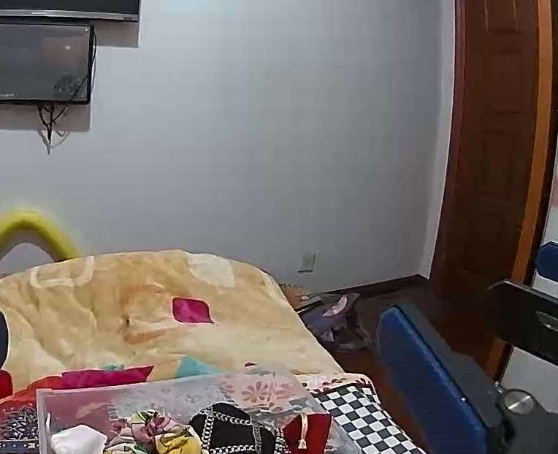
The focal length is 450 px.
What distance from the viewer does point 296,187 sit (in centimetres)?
205.1

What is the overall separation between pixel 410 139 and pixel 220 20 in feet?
4.001

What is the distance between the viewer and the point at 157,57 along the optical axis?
5.177ft

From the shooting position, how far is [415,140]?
2.373 metres

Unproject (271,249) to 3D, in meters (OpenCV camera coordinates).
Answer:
(-0.034, 0.104, 2.075)

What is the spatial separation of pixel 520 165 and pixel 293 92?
1172 millimetres

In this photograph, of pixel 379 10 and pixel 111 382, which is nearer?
pixel 111 382

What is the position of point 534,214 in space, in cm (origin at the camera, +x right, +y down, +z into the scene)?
(85.7, -1.7, 131.9)

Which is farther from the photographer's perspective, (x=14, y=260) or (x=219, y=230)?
(x=219, y=230)

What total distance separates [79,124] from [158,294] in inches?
35.42

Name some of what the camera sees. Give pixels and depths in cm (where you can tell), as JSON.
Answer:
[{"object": "yellow blanket", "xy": [150, 306], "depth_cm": 90.7}, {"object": "black chain-trimmed pouch", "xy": [237, 445]}, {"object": "floral scrunchie", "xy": [153, 451], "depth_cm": 31.8}]

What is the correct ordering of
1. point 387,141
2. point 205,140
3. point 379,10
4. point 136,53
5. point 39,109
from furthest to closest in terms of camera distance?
point 387,141
point 379,10
point 205,140
point 136,53
point 39,109

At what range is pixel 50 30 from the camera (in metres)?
1.288

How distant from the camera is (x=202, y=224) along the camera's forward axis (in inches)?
73.56

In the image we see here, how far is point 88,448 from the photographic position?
329 mm

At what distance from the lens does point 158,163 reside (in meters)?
1.700

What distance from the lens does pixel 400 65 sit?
2.189 meters

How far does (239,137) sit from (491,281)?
1.501m
